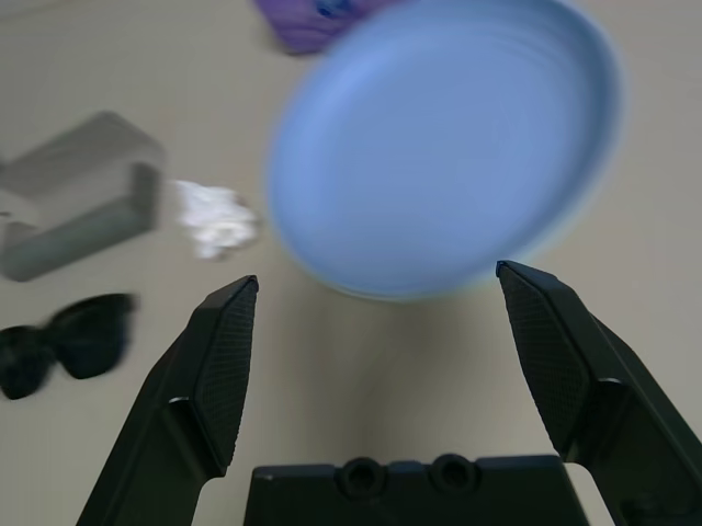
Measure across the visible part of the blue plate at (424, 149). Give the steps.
True size ~ 18.9 cm
Edge pixels: (273, 149), (608, 149)
Size in pixels = 608 - 273 = 335 px
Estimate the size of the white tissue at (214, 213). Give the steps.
True size ~ 4.7 cm
Edge pixels: (201, 185), (232, 248)
Size in pixels = sqrt((232 - 201)**2 + (248 - 185)**2) = 70 px
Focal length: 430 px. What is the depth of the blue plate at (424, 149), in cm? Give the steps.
Distance from the camera = focal length * true size / size in pixels = 430 * 18.9 / 335 = 24.3 cm
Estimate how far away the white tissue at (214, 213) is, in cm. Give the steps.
Distance from the camera = focal length * true size / size in pixels = 430 * 4.7 / 70 = 28.9 cm
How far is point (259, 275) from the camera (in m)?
0.280
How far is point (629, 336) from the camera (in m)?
0.196
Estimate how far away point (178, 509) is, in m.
0.081
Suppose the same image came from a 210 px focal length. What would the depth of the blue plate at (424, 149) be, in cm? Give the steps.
Distance from the camera = focal length * true size / size in pixels = 210 * 18.9 / 335 = 11.8 cm
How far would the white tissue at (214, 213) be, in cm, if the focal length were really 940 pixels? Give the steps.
Distance from the camera = focal length * true size / size in pixels = 940 * 4.7 / 70 = 63.1 cm
